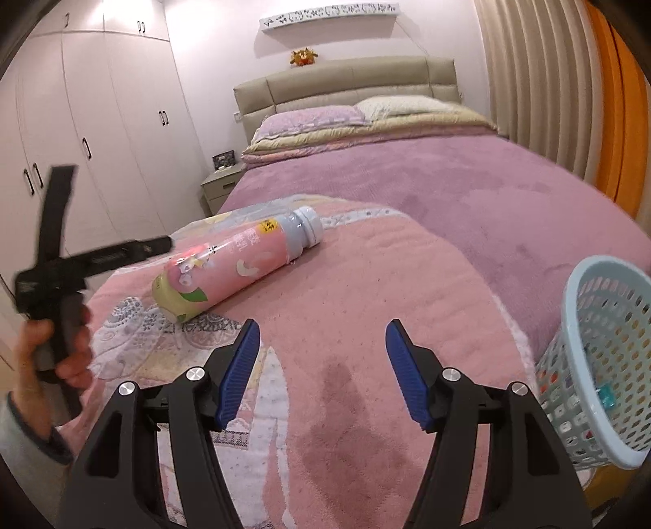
In this image, the depth of the point at x=162, y=154 is roughly 1.405 meters.
The z-distance from the camera to the point at x=363, y=98 is 1.619 meters.
The distance separating the point at x=365, y=93 and the point at x=334, y=357 is roughly 2.041 meters.
Looking at the point at x=334, y=357 and the point at x=392, y=151, the one further back is the point at x=392, y=151.
